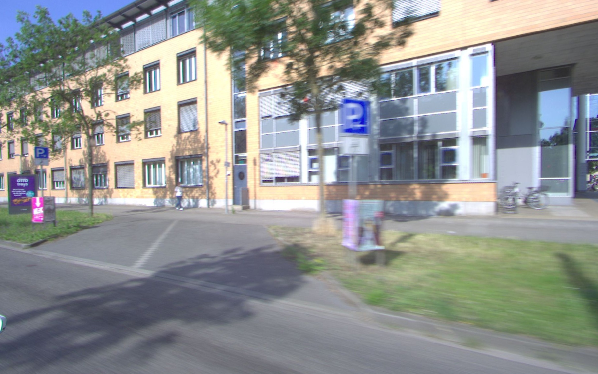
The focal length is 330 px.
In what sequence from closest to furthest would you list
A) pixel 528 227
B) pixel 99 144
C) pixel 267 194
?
pixel 528 227 → pixel 267 194 → pixel 99 144

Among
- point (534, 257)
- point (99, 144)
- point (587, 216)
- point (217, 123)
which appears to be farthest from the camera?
point (99, 144)

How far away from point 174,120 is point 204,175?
4.76 metres

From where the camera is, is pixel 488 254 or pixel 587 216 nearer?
pixel 488 254

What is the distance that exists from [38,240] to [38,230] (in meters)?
1.08

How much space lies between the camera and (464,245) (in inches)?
302

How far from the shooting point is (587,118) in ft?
77.8

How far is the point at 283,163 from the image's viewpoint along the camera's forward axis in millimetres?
17696

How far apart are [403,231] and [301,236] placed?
3054mm

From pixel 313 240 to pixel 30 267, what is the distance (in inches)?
247

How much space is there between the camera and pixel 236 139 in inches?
783

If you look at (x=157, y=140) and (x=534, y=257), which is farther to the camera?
(x=157, y=140)

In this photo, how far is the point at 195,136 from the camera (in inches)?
834

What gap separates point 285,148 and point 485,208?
975 cm

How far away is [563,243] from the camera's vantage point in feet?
24.7

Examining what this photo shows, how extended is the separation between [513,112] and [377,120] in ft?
23.7

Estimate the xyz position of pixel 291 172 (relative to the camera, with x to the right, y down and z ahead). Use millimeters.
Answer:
(-428, -759, 17413)

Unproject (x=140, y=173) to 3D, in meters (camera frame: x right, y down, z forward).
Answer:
(-11.92, -0.99, 24.35)

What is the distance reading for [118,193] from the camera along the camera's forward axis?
26.0 meters

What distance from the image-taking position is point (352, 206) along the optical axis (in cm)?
1563

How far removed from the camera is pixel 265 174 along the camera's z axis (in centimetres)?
1830

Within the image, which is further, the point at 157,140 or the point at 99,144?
the point at 99,144

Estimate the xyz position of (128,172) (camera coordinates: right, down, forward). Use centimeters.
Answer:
(-1353, -114, 2559)
